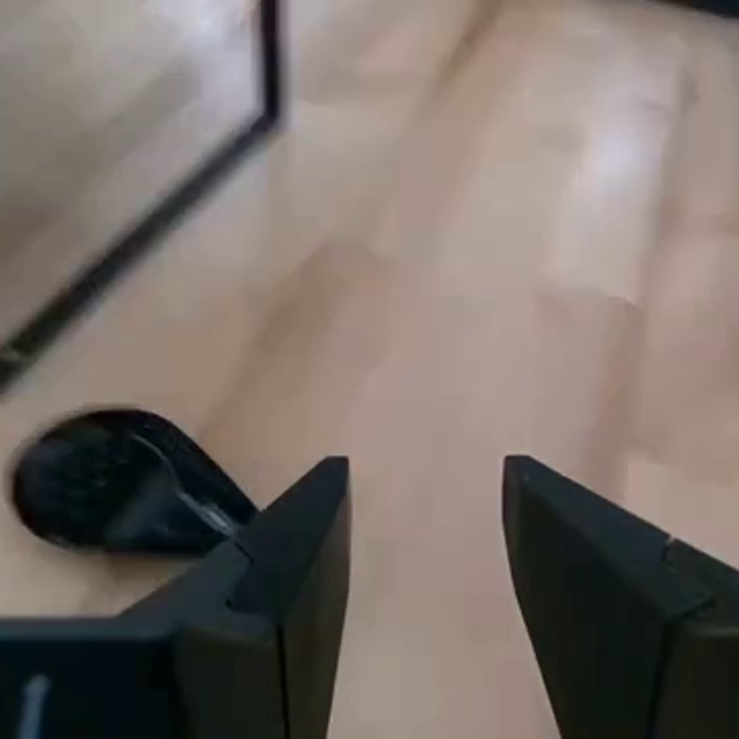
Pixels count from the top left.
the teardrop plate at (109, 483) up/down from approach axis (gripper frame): 4 cm down
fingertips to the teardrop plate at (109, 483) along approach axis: 8 cm
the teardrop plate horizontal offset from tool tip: 9 cm to the left
